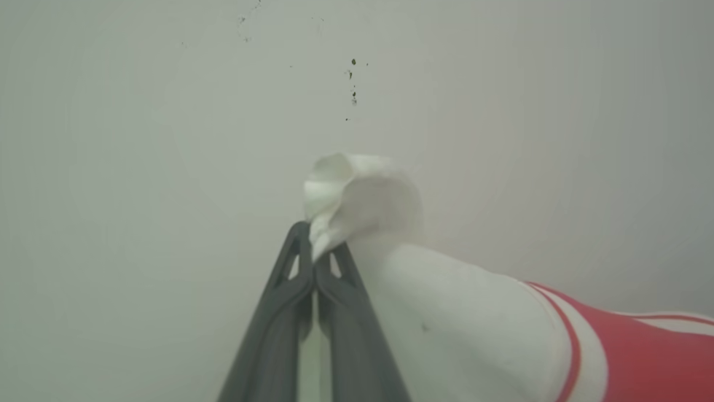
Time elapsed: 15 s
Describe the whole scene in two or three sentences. A dark grey gripper holds a bunched-up edge of white fabric in front of a plain, pale surface. The fabric extends to the lower right, where it has red stripes and a broad red section. A few small dark specks mark the pale surface near the top.
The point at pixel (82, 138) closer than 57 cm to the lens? yes
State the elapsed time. 15 s
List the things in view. Grey gripper jaws, white and red fabric, pale surface with dark specks
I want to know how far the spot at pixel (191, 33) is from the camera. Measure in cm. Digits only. 35
